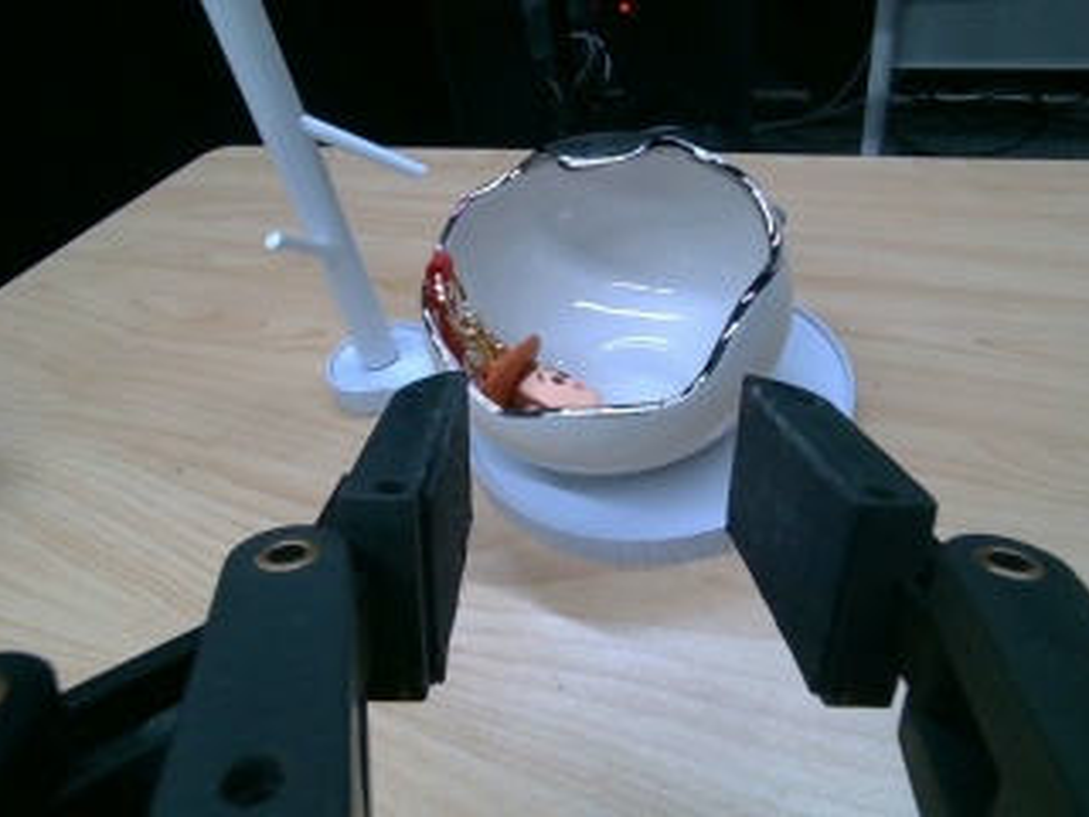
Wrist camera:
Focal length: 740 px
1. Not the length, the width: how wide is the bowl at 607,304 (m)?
0.129 meters
